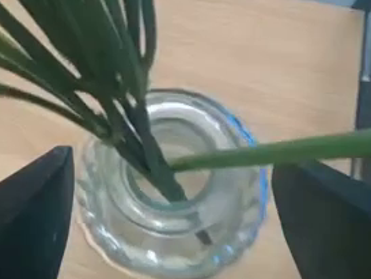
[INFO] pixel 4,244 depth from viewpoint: 66 millimeters
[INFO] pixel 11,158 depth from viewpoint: 197 millimeters
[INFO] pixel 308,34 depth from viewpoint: 222 millimeters
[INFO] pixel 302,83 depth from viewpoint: 215 millimeters
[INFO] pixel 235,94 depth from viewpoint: 212 millimeters
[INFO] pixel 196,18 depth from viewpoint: 221 millimeters
